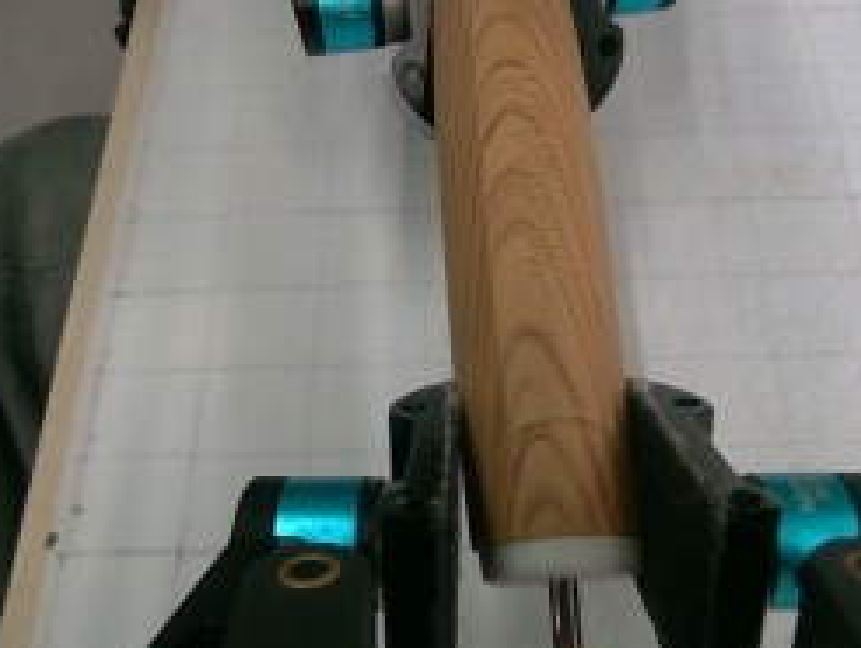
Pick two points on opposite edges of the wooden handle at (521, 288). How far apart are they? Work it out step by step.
Physical size ≈ 1.9 cm
Opposite edges: (450, 296), (610, 278)
Size in the image = √((610 − 450)² + (296 − 278)²) = 161 px
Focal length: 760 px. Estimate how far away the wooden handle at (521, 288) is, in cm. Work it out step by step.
Depth = focal length × physical size ÷ size in the image = 760 × 1.9 ÷ 161 = 9.0 cm
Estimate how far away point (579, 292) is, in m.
0.09
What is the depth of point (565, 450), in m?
0.08
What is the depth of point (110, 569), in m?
0.15
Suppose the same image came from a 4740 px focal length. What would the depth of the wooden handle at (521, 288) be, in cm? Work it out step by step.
Depth = focal length × physical size ÷ size in the image = 4740 × 1.9 ÷ 161 = 55.9 cm
